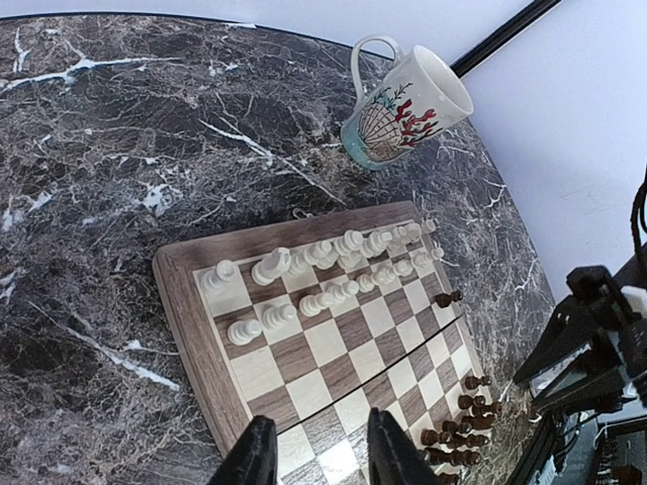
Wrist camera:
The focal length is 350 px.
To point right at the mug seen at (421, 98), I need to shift 98 millimeters right and 91 millimeters up.
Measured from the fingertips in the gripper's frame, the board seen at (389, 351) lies 61 millimeters right, 113 millimeters down and 161 millimeters forward.
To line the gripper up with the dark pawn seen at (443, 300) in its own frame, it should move 130 millimeters right and 106 millimeters down.
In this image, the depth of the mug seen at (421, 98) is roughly 303 millimeters.
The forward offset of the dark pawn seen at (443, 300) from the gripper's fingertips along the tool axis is 227 millimeters.
